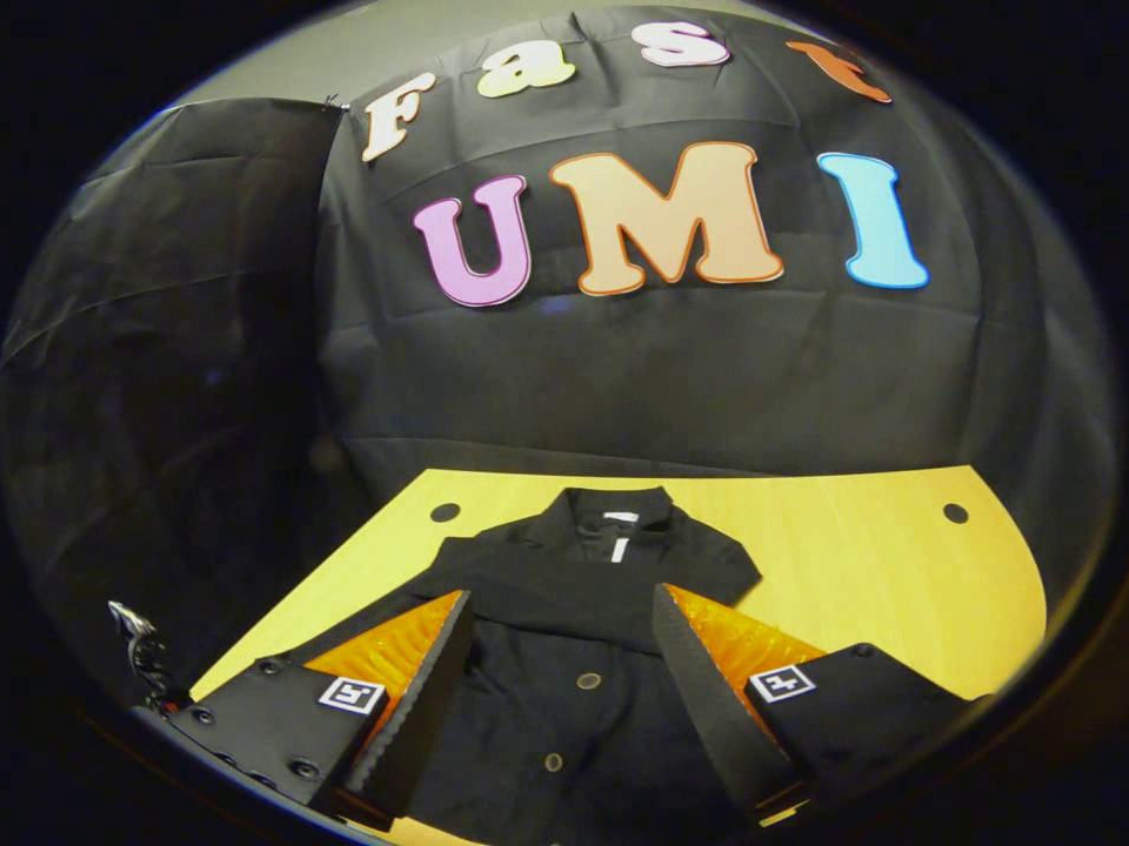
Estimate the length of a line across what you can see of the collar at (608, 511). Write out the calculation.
Real span ~ 18.9 cm
Edge pixels: (533, 519), (673, 506)
Apparent span = sqrt((673 - 533)**2 + (519 - 506)**2) = 141 px
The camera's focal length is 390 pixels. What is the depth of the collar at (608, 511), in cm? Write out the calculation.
Distance = focal length * real span / apparent span = 390 * 18.9 / 141 = 52.3 cm
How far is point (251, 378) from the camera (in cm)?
70.5
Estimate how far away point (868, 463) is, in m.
0.521
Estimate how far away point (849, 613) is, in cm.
27.1
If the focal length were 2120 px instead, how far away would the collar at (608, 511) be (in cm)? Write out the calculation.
Distance = focal length * real span / apparent span = 2120 * 18.9 / 141 = 284.2 cm
